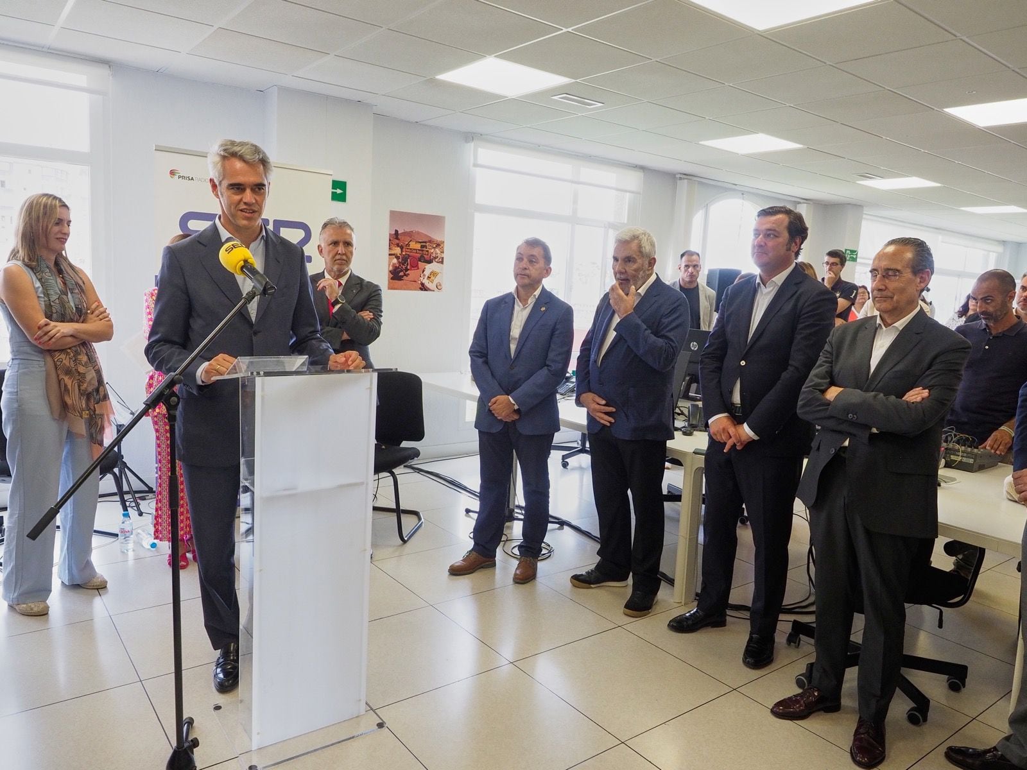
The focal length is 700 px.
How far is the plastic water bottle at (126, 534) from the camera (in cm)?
396.4
